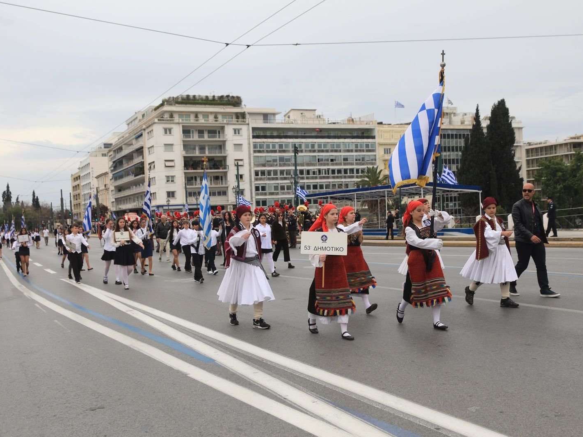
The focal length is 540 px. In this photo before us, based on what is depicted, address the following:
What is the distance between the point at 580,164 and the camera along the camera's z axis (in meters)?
56.8

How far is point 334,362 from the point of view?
5818mm

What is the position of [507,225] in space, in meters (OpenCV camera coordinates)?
(13.75, 0.46, 34.61)

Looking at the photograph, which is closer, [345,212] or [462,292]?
[345,212]

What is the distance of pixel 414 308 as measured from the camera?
8.85 metres

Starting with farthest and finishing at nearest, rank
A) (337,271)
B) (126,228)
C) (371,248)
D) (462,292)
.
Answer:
(371,248) > (126,228) > (462,292) > (337,271)

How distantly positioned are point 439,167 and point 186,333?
36.5 m

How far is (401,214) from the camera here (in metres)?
33.3

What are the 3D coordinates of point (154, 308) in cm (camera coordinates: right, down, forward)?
(-253, 166, 994)

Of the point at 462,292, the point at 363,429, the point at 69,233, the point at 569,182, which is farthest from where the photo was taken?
the point at 569,182

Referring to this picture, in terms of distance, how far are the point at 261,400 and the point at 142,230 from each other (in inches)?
545

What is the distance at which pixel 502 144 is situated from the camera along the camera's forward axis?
200ft

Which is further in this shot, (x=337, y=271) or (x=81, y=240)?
(x=81, y=240)

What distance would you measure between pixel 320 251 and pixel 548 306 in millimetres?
3904

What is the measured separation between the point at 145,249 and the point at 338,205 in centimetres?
2229

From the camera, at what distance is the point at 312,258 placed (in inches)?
275

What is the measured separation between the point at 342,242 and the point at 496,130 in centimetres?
6009

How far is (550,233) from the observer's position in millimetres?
28374

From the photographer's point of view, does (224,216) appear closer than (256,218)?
No

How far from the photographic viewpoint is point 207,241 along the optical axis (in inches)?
572

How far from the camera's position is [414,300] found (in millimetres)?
7162

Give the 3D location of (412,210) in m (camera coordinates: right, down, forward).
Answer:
(1.62, -0.10, 7.27)

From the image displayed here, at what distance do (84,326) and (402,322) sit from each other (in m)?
4.88
